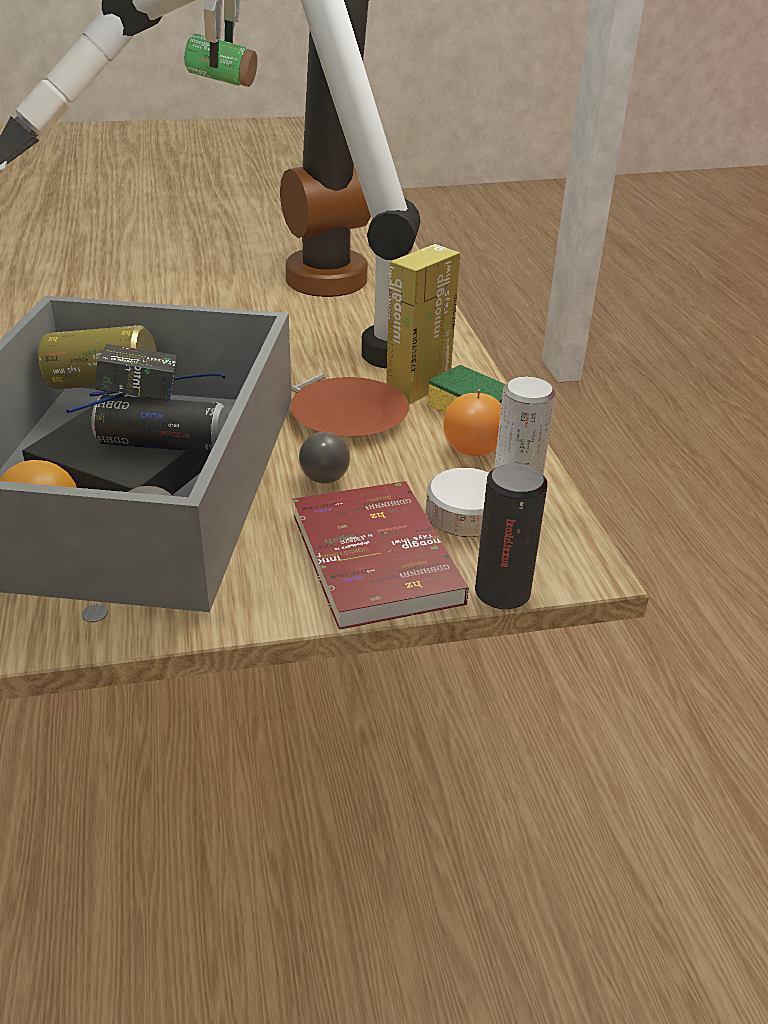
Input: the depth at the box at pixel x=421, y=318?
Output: approximately 113.2 cm
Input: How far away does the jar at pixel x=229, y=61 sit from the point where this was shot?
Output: approximately 160.2 cm
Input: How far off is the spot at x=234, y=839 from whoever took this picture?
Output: approximately 140.6 cm
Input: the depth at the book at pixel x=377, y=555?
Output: approximately 90.6 cm
